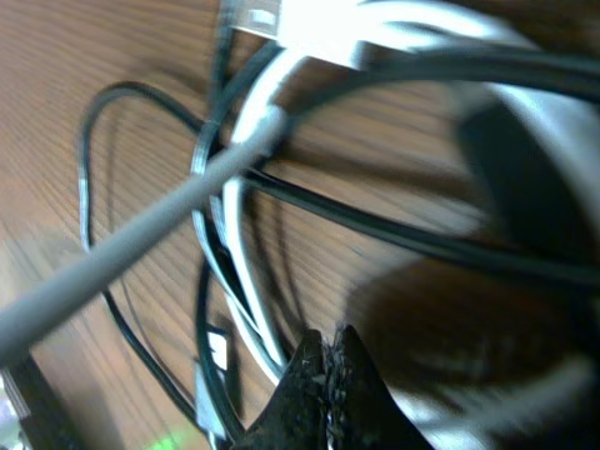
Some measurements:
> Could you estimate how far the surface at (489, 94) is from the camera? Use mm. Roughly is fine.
Around 65 mm
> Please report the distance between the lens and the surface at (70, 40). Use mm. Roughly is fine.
Around 178 mm
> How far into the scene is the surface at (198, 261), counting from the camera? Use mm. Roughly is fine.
Around 146 mm
